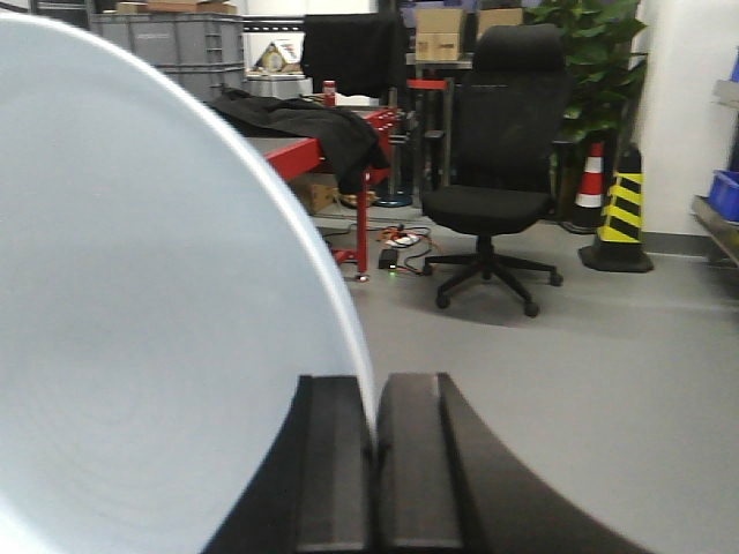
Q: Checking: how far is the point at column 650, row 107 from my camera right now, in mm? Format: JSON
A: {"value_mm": 2921}
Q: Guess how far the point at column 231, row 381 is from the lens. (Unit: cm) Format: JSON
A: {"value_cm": 15}
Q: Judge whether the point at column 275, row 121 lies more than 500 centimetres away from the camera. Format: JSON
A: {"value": false}
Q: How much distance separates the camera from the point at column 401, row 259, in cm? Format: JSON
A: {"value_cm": 304}
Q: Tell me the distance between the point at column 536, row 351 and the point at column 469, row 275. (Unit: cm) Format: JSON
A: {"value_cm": 52}
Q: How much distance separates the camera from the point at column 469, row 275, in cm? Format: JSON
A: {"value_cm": 256}
